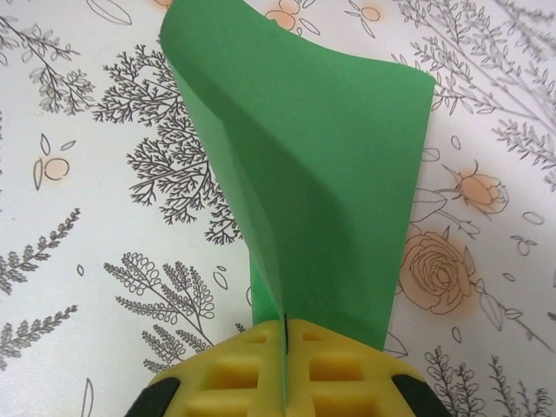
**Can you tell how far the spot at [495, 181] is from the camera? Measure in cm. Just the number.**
12.9

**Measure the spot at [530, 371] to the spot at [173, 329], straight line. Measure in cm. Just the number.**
11.1

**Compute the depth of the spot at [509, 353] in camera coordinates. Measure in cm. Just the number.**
10.7

